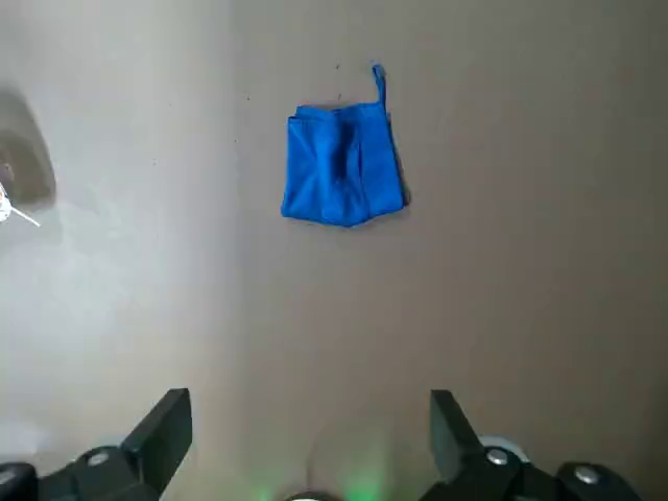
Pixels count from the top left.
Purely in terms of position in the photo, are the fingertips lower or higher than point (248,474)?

higher

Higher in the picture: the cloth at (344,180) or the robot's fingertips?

the cloth at (344,180)

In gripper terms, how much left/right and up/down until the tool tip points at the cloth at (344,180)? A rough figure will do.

right: 2 cm, then up: 11 cm

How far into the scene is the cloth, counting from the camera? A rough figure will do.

53 cm

